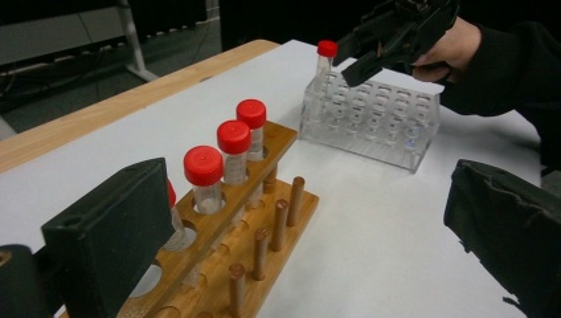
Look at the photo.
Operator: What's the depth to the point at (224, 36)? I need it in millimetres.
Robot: 1530 mm
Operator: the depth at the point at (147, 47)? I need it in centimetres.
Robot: 210.8 cm
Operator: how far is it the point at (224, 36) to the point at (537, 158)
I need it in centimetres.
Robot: 146.6 cm
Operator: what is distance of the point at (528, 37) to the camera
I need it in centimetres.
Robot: 31.2 cm
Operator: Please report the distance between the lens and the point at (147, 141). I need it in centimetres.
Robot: 36.6 cm
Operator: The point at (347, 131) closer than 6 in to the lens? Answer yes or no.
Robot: No
